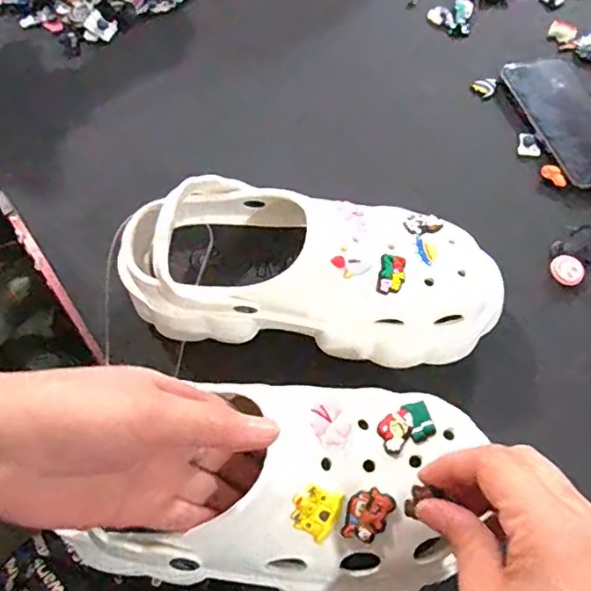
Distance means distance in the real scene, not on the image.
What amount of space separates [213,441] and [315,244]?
146 mm

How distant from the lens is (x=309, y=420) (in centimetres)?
30.7

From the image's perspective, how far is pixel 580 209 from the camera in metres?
0.496

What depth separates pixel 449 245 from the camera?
38.5cm

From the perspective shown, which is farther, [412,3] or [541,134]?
[412,3]

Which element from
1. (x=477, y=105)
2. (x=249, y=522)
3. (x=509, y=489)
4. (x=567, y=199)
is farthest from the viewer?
(x=477, y=105)

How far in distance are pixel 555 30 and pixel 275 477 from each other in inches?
23.05

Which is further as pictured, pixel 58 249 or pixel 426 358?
pixel 58 249

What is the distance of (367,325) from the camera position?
37.8 cm

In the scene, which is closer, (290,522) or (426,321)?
(290,522)

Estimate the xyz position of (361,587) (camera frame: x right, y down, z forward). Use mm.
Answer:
(37, 161, 314)

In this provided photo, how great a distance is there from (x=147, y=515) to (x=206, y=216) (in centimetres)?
21.0

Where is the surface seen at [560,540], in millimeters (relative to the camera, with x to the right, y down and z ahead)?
(100, 92, 213)

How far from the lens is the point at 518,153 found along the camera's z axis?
53.0 centimetres

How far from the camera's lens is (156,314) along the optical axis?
1.286 ft

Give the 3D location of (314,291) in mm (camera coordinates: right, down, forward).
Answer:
(12, -3, 362)

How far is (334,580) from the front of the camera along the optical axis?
12.27 inches

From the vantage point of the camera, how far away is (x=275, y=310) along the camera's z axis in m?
0.376

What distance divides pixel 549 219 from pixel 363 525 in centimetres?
32.5

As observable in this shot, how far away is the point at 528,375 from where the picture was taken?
422 millimetres

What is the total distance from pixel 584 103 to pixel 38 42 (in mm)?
579

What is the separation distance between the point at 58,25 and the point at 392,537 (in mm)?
588

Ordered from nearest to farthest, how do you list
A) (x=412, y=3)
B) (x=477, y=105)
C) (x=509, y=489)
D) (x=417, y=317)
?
(x=509, y=489) < (x=417, y=317) < (x=477, y=105) < (x=412, y=3)
